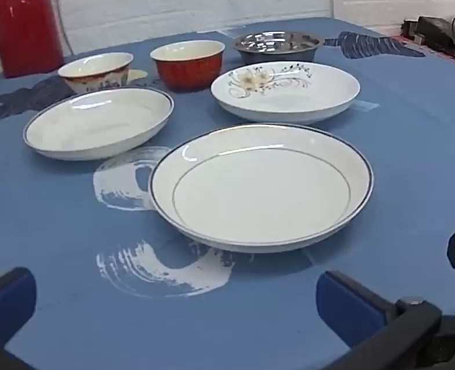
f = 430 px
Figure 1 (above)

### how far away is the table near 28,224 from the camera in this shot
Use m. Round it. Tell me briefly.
Depth: 0.36 m.

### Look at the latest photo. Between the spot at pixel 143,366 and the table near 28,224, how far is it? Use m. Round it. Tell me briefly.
0.19 m or so.

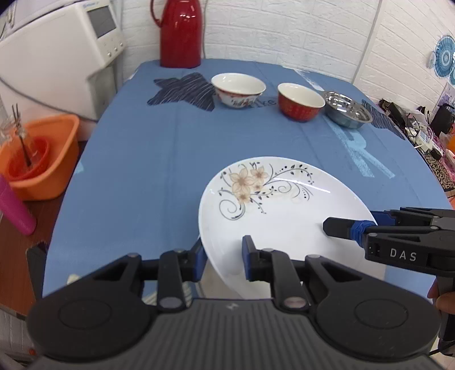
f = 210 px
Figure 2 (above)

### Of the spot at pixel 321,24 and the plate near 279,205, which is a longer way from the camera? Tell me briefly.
Probably the spot at pixel 321,24.

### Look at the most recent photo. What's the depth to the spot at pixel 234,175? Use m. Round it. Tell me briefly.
Estimated at 0.20 m.

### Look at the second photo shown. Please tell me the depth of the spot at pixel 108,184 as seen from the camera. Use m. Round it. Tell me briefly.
Depth: 0.27 m.

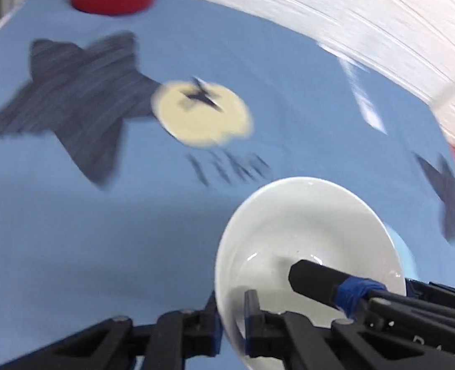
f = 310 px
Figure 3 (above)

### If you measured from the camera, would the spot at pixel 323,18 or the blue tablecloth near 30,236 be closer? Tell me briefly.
The blue tablecloth near 30,236 sits closer.

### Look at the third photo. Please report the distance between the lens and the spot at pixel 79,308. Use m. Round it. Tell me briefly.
Roughly 0.20 m from the viewpoint.

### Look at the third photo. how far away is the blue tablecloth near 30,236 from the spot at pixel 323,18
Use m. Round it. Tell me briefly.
It's about 0.57 m.

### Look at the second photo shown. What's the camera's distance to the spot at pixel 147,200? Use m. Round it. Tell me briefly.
Somewhere near 0.26 m.

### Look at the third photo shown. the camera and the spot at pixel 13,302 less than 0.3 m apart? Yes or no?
Yes

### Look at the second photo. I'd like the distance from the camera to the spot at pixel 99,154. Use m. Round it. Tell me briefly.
Somewhere near 0.30 m.

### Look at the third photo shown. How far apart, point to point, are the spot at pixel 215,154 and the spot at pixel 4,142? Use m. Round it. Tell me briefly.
Estimated: 0.21 m.

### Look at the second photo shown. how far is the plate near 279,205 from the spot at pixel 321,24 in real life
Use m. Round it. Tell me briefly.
About 0.79 m apart.

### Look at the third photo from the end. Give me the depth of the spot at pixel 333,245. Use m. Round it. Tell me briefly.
Around 0.31 m.

